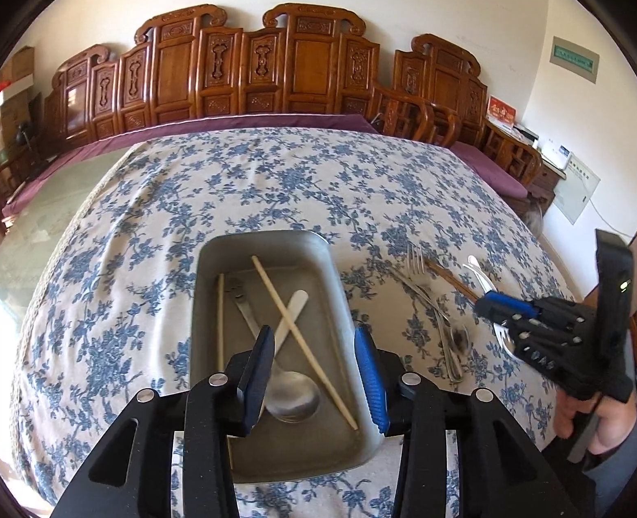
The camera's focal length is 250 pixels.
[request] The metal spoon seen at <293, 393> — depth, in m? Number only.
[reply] 0.174
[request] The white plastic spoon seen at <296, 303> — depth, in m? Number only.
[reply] 0.238
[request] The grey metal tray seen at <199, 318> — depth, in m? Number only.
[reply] 0.181
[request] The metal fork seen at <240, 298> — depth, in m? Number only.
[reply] 0.241
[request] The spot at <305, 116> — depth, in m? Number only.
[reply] 1.072
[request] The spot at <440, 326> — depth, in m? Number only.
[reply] 0.250
